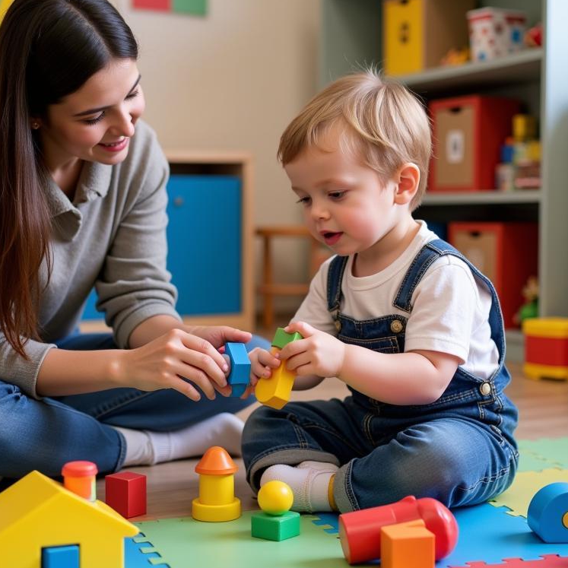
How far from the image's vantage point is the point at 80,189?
1438 mm

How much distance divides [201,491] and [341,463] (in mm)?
222

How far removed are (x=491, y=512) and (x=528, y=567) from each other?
0.66 feet

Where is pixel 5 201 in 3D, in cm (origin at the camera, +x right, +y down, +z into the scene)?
(-35, -10, 125)

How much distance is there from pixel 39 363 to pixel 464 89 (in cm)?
223

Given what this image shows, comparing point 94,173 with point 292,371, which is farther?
point 94,173

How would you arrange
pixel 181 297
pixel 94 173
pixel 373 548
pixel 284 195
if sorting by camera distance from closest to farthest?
pixel 373 548, pixel 94 173, pixel 181 297, pixel 284 195

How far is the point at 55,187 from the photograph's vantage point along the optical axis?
4.52ft

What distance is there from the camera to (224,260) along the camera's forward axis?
123 inches

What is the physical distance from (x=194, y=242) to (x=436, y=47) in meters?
0.96

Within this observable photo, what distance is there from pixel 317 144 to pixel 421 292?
0.23 meters

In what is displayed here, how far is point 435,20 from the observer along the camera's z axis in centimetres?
308

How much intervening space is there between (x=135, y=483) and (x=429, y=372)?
0.39 metres

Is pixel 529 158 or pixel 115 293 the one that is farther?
pixel 529 158

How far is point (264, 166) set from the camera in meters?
3.61

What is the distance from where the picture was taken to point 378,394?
1.21 meters

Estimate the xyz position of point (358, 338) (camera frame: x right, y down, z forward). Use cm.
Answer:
(10, 7, 133)

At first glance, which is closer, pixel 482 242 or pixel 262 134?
pixel 482 242

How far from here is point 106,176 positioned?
1.46m

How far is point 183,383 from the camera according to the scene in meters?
1.16

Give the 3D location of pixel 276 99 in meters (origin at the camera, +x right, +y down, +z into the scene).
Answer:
(-0.03, -0.66, 3.59)

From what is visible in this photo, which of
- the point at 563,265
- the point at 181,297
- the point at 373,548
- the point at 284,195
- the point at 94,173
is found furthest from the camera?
the point at 284,195

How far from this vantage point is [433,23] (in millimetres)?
3080
